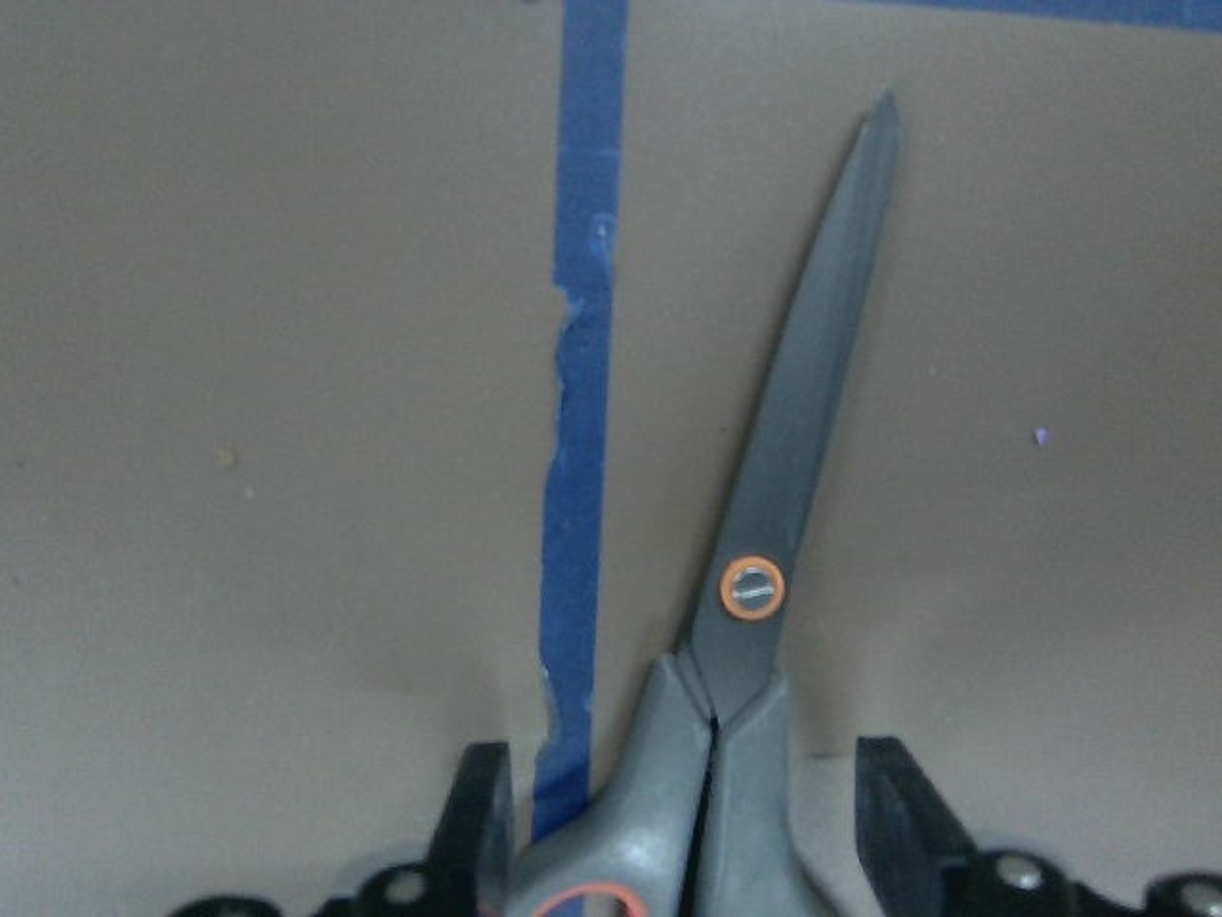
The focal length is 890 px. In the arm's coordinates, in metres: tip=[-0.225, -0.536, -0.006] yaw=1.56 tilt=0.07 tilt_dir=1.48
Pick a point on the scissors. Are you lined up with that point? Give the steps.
Scissors: pixel (764, 633)
Spot straight below the gripper: (681, 781)
Error right in the image ≈ 0.013 m
Error up in the image ≈ 0.031 m
Image right, in the arm's axes = (cos(yaw), sin(yaw)) = (cos(1.56), sin(1.56)) = (0.011, 1.000)
Image up, in the arm's axes = (-sin(yaw), cos(yaw)) = (-1.000, 0.011)
Move = error right × image right + error up × image up = 0.013 × (0.011, 1.000) + 0.031 × (-1.000, 0.011) = (-0.031, 0.013) m
New position = tip + move = (-0.225, -0.536) + (-0.031, 0.013) = (-0.256, -0.523) m
Length of the move = √((-0.031)² + 0.013²) = 0.034 m
Lined up (within 0.02 m)? 0.034 ≥ 0.02, so no
